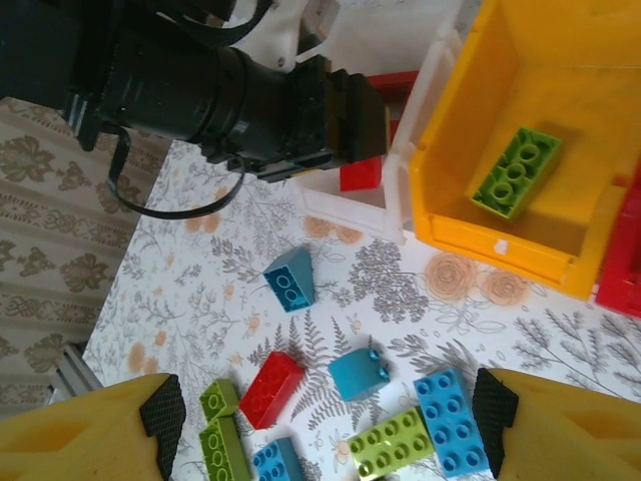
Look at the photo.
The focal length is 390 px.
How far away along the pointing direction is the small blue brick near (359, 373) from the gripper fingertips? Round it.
0.16 m
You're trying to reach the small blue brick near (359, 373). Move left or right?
right
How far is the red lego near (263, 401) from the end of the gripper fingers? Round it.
0.29 m
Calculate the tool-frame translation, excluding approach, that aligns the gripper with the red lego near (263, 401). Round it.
0.05 m left and 0.21 m down
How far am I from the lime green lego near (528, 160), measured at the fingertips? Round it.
0.24 m
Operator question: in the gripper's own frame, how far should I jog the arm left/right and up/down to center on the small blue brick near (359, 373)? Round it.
0.03 m right and 0.15 m down
